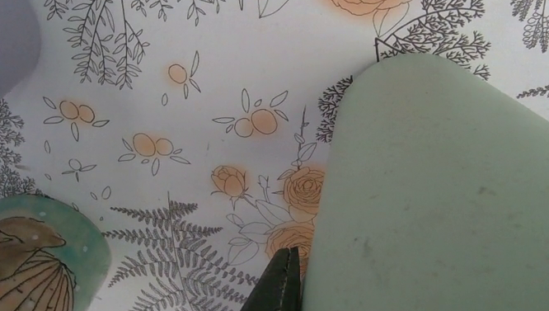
Prompt: which one closer to camera, pixel (486, 8) or pixel (180, 45)?
Response: pixel (486, 8)

Prompt: I need the depth offset of pixel (74, 290) relative to pixel (497, 141), please. In centimetres, please.
Response: 11.7

Prompt: depth of pixel (234, 171)
In centimetres, please.
Response: 17.7

Prompt: Need depth of pixel (115, 39) from the camera. In centimetres, please.
Response: 15.0

Prompt: Straight-line distance, pixel (128, 101) to pixel (497, 141), in centimetres?
Response: 14.8

